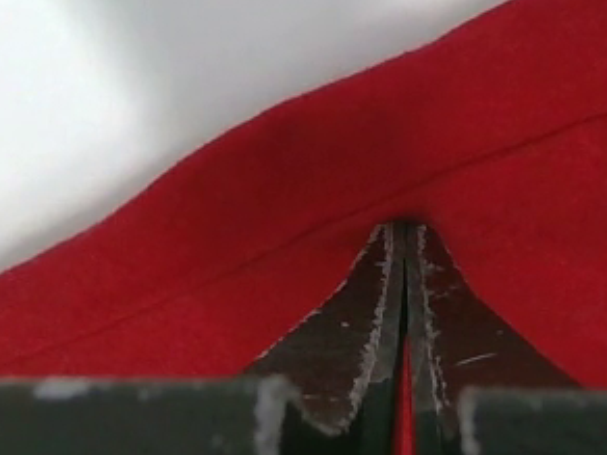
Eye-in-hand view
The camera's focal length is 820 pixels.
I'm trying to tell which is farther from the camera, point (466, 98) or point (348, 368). point (466, 98)
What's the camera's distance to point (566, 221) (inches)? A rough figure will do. 6
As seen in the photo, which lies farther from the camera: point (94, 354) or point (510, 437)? point (94, 354)
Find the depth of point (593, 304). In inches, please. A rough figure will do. 6
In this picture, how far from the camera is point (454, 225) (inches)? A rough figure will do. 6
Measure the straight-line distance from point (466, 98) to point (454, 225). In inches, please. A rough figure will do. 1
